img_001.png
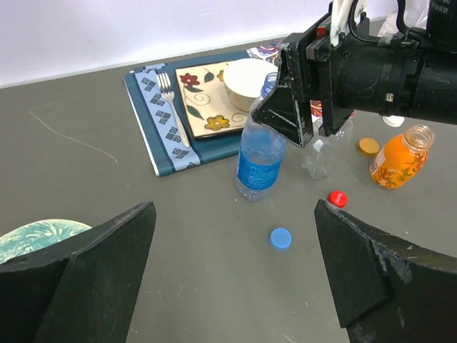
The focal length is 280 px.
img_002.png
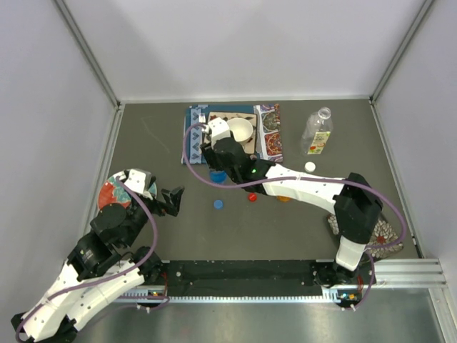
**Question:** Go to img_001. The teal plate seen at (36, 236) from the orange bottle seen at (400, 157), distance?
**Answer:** 55.5 cm

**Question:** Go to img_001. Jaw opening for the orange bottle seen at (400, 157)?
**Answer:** That'd be about 6.6 cm.

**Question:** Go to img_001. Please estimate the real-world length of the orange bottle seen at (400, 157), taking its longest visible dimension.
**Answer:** Estimated 11.8 cm.

